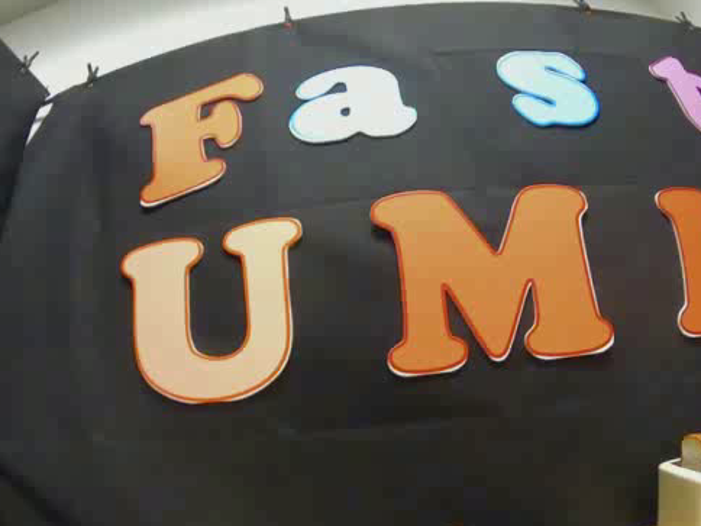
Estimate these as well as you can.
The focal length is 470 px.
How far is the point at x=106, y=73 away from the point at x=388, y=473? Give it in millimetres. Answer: Around 1167 millimetres
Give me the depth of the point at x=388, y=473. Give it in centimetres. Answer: Around 61 centimetres
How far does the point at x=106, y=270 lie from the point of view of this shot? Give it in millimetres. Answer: Around 727 millimetres
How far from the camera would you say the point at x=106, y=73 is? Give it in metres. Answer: Around 0.95 metres
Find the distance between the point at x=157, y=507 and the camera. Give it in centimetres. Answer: Around 58 centimetres
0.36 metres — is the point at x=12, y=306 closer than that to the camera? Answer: No
